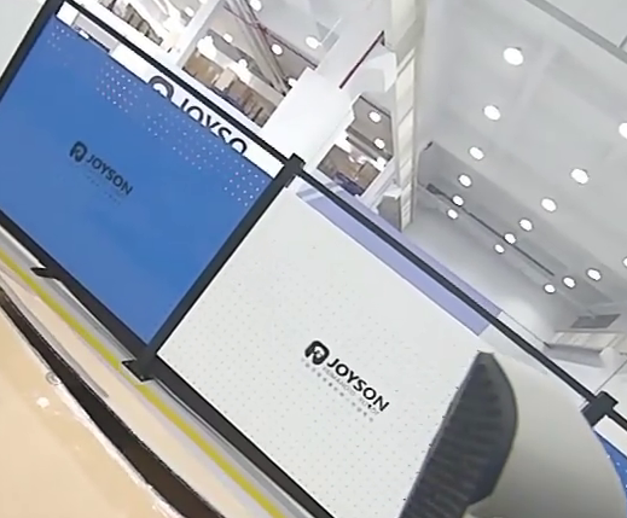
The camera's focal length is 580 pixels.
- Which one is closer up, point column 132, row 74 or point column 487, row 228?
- Closer: point column 132, row 74
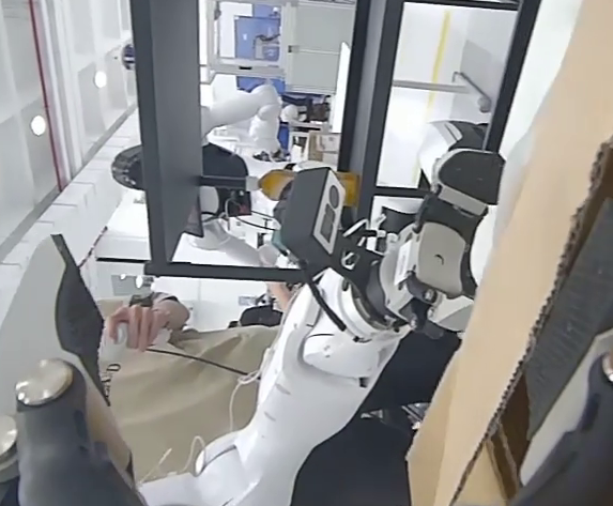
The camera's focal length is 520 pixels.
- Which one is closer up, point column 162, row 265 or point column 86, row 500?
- Closer: point column 86, row 500
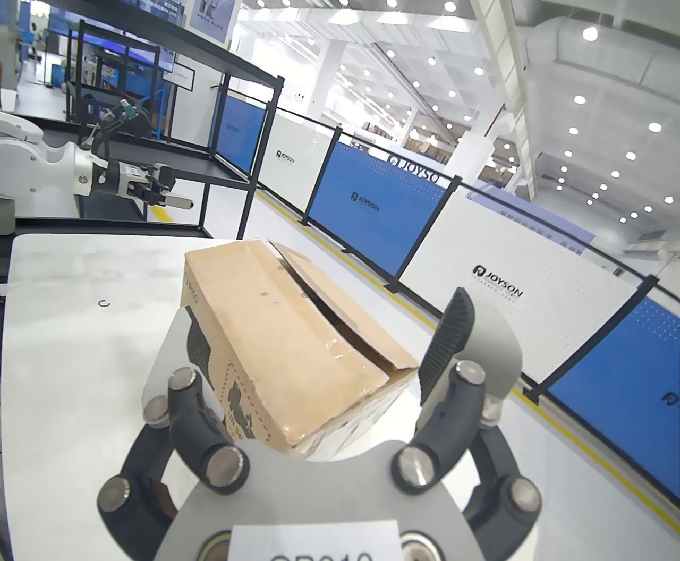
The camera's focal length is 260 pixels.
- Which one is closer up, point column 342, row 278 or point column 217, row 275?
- Closer: point column 217, row 275
